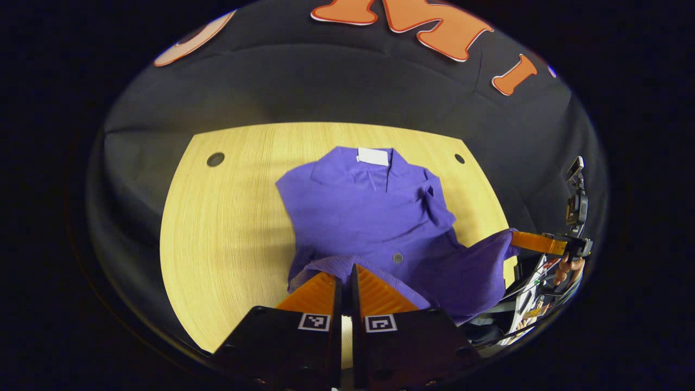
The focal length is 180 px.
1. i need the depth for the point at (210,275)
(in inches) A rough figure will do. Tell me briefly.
It's roughly 9 inches from the lens.
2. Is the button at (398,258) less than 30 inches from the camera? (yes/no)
yes
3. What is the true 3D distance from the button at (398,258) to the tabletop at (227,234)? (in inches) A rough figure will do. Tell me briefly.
The distance is about 14 inches.
